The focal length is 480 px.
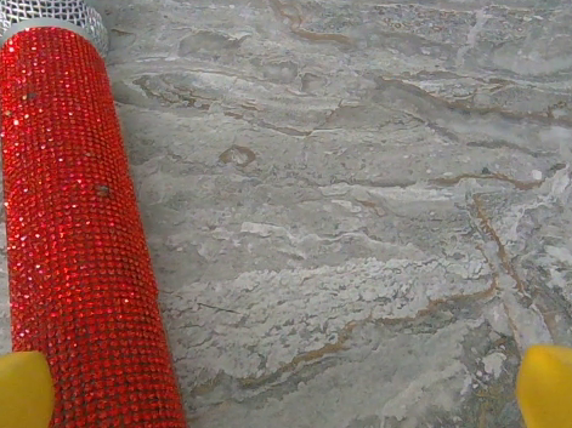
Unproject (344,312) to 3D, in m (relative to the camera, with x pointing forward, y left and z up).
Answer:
(0.160, -0.019, -0.033)

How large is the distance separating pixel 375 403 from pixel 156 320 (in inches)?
2.73

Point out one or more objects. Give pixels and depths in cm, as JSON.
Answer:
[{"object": "red tube", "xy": [85, 240], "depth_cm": 13.3}]

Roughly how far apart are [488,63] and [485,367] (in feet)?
0.509

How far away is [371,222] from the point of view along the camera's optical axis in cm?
18.0

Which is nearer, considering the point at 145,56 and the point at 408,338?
the point at 408,338

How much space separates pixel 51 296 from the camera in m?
0.124

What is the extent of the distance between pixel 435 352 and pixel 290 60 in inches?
5.94

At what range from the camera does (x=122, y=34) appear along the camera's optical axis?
0.788 ft

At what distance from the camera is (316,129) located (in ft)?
0.677

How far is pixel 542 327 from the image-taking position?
15.9 centimetres

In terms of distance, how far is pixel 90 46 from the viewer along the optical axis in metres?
0.183

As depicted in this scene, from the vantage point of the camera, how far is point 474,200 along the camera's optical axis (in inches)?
7.37

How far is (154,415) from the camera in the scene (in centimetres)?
11.6

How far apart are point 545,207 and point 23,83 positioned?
0.658ft

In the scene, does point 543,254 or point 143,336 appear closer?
point 143,336

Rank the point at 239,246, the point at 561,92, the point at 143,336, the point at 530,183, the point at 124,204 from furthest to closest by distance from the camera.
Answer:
1. the point at 561,92
2. the point at 530,183
3. the point at 239,246
4. the point at 124,204
5. the point at 143,336

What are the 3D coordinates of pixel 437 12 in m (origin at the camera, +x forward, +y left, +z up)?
(0.259, -0.085, 0.112)
